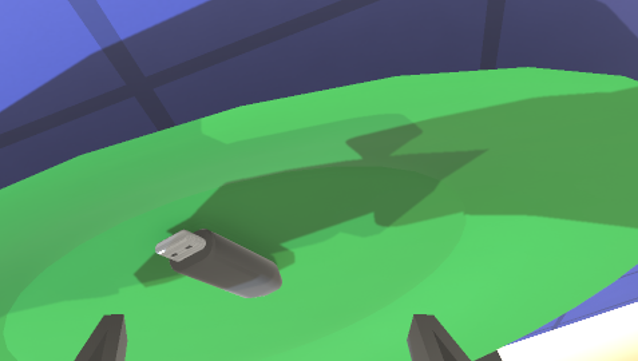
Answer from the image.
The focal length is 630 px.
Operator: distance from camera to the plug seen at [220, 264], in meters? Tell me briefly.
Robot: In camera coordinates, the plug seen at [220, 264] has a depth of 0.132 meters.
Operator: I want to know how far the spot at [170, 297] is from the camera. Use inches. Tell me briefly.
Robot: From where the picture was taken, the spot at [170, 297] is about 6.2 inches away.
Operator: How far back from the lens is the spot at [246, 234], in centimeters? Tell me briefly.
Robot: The z-distance from the camera to the spot at [246, 234] is 14.1 centimeters.
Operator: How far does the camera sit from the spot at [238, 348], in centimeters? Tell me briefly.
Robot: From the lens, the spot at [238, 348] is about 21.0 centimeters away.
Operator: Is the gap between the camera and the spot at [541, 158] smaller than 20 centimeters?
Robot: yes
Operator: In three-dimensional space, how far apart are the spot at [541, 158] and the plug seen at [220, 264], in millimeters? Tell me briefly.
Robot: The straight-line distance between the spot at [541, 158] and the plug seen at [220, 264] is 70 millimeters.
